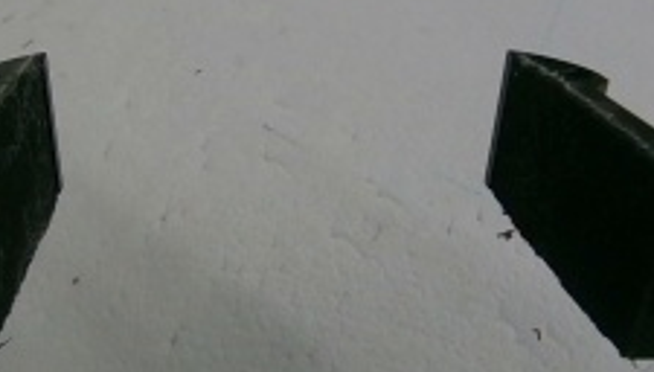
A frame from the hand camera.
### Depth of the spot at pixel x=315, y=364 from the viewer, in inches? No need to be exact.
6 inches.

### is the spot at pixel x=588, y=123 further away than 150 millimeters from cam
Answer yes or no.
No.

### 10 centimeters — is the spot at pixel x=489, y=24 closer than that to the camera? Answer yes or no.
No.

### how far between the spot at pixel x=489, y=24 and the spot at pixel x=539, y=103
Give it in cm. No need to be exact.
14 centimeters.

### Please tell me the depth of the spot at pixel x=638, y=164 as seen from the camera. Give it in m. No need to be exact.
0.09 meters.

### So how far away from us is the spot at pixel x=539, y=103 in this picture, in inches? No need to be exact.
4 inches.

